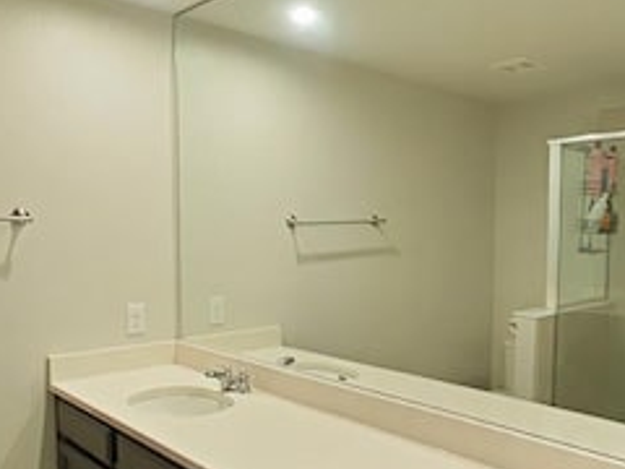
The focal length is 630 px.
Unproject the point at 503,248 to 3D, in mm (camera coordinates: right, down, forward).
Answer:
(571, 47, 1803)

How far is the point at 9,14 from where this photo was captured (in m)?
2.34

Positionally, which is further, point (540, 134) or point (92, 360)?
point (92, 360)

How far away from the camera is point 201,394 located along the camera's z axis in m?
2.40

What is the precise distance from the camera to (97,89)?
2.54 metres

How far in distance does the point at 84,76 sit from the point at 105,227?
58cm

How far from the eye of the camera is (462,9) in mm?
2030

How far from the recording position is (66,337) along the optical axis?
246 centimetres

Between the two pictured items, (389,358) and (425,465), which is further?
(389,358)

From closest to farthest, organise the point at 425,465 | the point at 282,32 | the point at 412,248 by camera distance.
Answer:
the point at 425,465 < the point at 412,248 < the point at 282,32

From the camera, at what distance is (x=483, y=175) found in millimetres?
1891

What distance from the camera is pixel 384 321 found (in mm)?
2278

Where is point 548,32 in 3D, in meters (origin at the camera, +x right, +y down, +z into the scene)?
(0.68, -0.57, 1.77)

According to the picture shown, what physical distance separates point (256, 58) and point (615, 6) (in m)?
1.50

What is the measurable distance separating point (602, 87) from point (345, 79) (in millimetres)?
1132

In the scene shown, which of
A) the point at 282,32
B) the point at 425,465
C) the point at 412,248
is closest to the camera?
the point at 425,465

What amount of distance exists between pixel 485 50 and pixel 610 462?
4.15 feet

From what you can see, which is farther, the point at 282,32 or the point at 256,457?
the point at 282,32

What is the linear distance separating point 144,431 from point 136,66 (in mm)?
1497

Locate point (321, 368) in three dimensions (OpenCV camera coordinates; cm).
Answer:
(5, 52, 236)

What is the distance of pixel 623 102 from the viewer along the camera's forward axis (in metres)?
1.58

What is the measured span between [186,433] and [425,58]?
148 centimetres

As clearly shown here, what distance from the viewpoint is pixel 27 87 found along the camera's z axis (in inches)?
93.2
